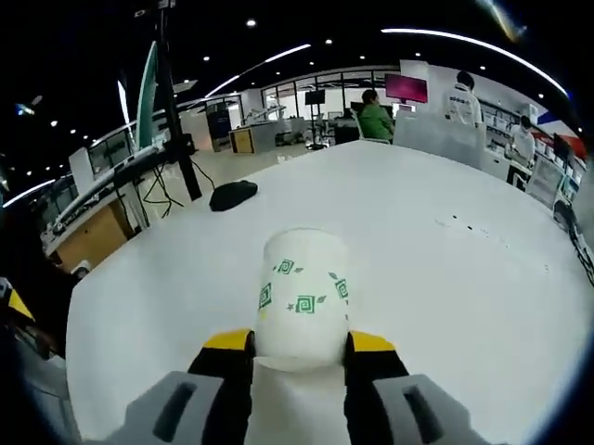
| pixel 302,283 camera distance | 10 cm. |
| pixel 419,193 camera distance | 33 cm. |
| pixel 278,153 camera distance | 403 cm. |
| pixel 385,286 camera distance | 17 cm. |
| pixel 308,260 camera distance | 11 cm. |
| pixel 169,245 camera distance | 27 cm. |
